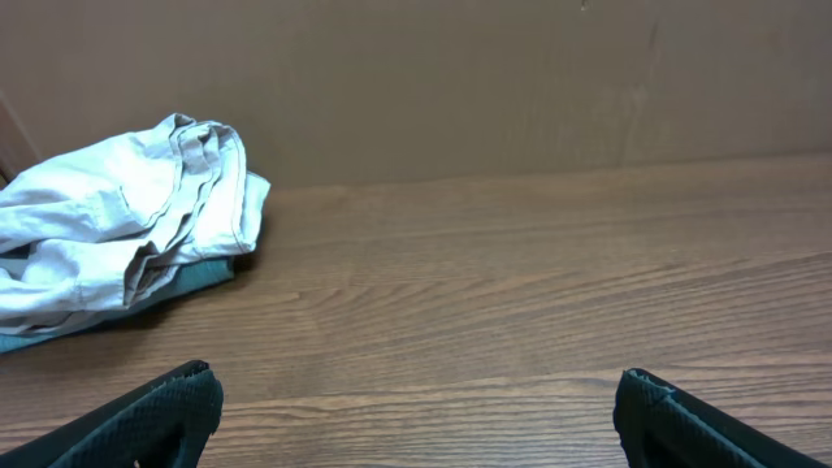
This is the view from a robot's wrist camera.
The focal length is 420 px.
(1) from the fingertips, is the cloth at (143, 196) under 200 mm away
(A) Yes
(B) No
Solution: (B)
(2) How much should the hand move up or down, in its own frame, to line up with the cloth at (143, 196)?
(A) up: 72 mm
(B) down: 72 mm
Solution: (B)
